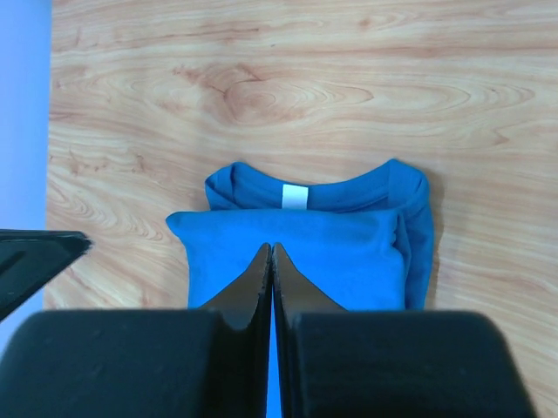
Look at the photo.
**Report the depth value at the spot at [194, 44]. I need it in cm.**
34.9

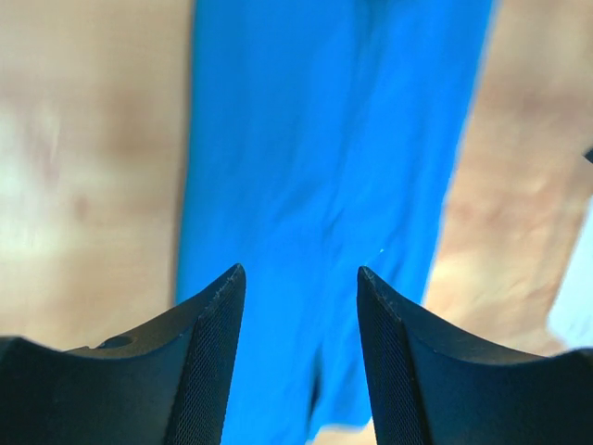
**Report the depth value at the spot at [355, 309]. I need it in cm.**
30.3

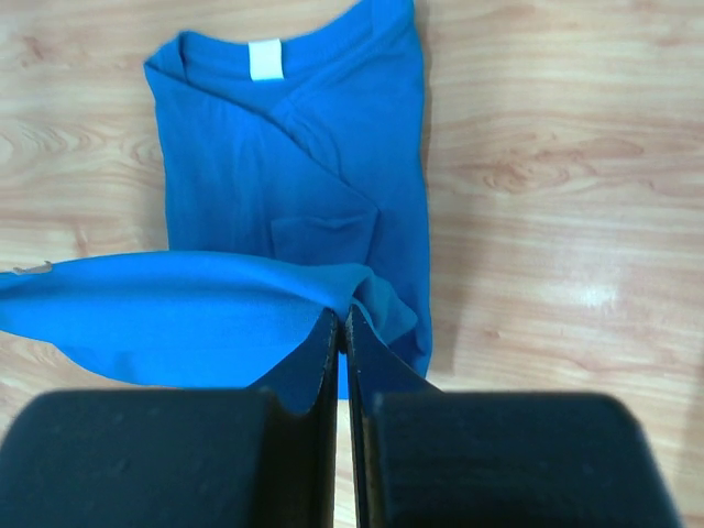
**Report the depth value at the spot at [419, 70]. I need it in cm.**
25.6

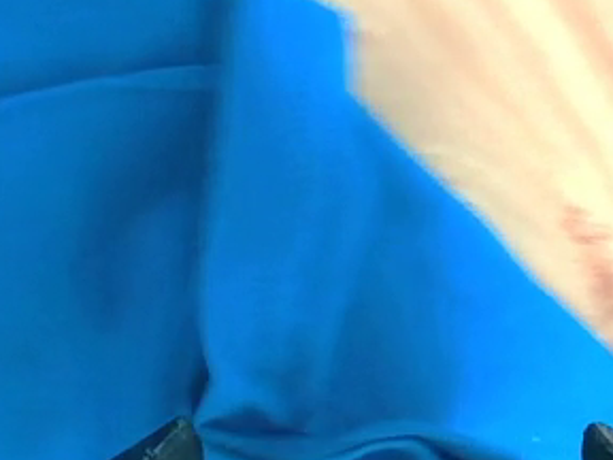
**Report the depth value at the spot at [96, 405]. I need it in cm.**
16.3

